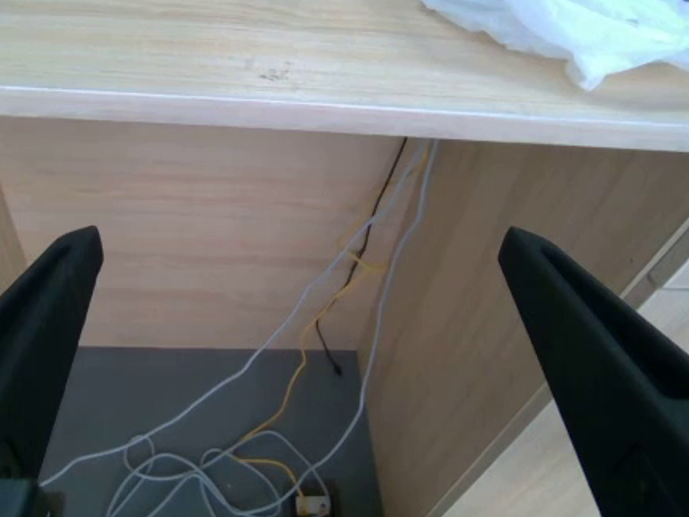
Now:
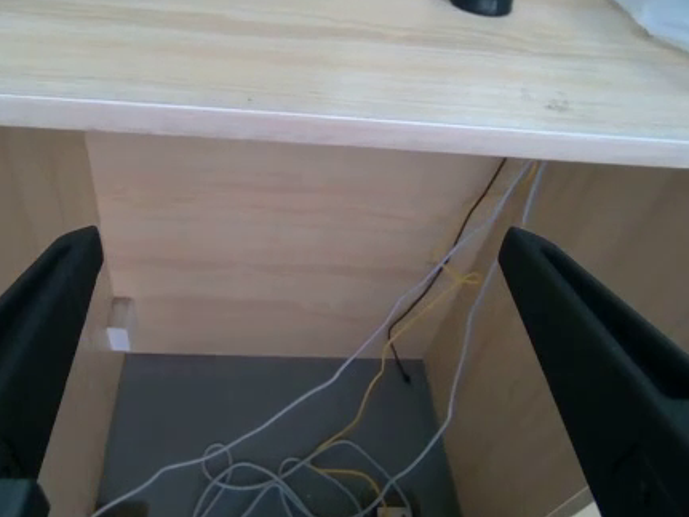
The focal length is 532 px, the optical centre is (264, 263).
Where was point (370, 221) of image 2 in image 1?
[278, 210]
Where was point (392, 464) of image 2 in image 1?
[313, 454]
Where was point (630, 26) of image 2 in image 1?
[415, 1]
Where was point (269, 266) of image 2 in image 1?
[185, 257]
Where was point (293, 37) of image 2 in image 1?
[40, 13]
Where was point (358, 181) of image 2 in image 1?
[260, 170]
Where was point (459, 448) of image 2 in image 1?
[380, 437]
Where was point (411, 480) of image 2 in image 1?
[332, 469]
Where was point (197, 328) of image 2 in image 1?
[123, 320]
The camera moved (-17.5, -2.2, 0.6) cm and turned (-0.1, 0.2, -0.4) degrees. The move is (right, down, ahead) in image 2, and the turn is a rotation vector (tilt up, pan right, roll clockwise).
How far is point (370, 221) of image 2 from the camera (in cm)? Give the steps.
In image 1: (278, 210)
Lens distortion: small
Without the rotation = (278, 210) rotated by (0.1, -0.2, 0.4) degrees = (277, 209)
Disparity in x = 277 - 370 = -93 px
Pixels from centre = 277 - 264 = 13 px
Depth = (focal length · move right - pixels from centre · move ahead) / disparity = (532 · (-17.5) - 13 · 0.6) / (-93) = (-9310 - 7.8) / (-93) = -9317.8 / (-93) = 100.2 cm
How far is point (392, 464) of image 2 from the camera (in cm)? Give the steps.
In image 1: (313, 454)
Lens distortion: small
Without the rotation = (313, 454) rotated by (0.1, -0.2, 0.4) degrees = (310, 453)
Disparity in x = 310 - 392 = -82 px
Pixels from centre = 310 - 264 = 46 px
Depth = (focal length · move right - pixels from centre · move ahead) / disparity = (532 · (-17.5) - 46 · 0.6) / (-82) = (-9310 - 27.6) / (-82) = -9337.6 / (-82) = 113.9 cm
